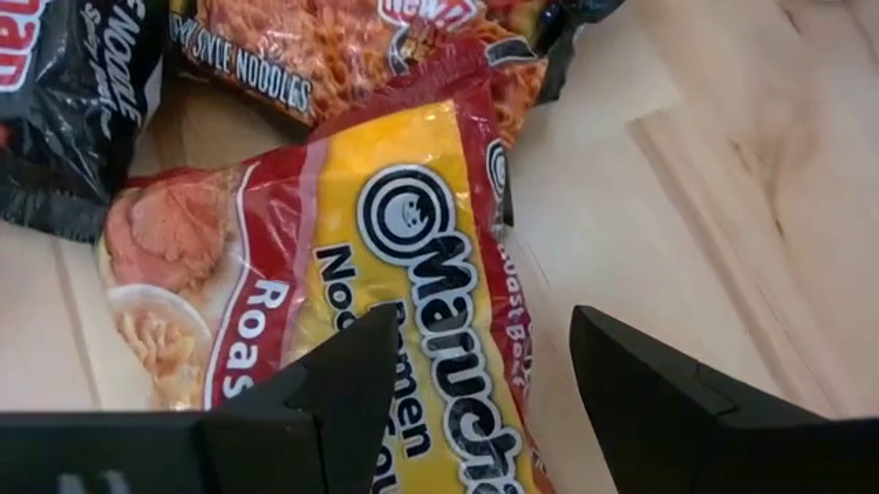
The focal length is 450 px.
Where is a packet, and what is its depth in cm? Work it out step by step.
Pixel: (254, 251)
Edges: (117, 327), (512, 264)
Span in pixels = √((512 − 117)² + (327 − 264)²) = 400 px
Real span ≈ 10.3 cm
Distance = focal length × real span ÷ span in pixels = 450 × 10.3 ÷ 400 = 11.6 cm
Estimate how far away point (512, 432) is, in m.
0.103
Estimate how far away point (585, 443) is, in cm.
13.3
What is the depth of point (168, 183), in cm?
11.5
